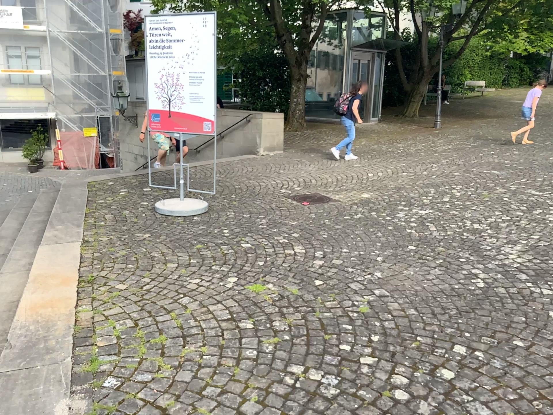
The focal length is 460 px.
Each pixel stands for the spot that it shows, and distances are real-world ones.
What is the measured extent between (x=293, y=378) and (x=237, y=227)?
270cm

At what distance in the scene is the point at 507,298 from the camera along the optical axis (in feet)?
10.8

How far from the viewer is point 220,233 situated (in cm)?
468

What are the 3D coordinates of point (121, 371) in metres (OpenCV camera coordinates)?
(-0.77, 0.83, 2.35)

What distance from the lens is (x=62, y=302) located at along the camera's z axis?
3.10 metres

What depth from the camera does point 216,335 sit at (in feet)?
8.98

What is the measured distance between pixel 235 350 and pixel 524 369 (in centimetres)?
156

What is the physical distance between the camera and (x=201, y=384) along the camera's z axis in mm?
2260

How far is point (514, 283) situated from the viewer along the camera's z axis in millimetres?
3551

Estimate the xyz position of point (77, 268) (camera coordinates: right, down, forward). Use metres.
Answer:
(-1.54, 0.48, 3.67)

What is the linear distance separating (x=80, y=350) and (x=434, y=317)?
2.16 meters

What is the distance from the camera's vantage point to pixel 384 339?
274 cm

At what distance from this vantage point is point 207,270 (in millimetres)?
3701

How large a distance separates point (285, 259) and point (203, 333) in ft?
4.56

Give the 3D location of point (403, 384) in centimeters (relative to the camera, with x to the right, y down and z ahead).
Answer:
(66, 88, 231)

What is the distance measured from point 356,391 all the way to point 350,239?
94.8 inches

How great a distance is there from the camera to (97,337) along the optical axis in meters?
2.67

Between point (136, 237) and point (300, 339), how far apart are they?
2388 millimetres
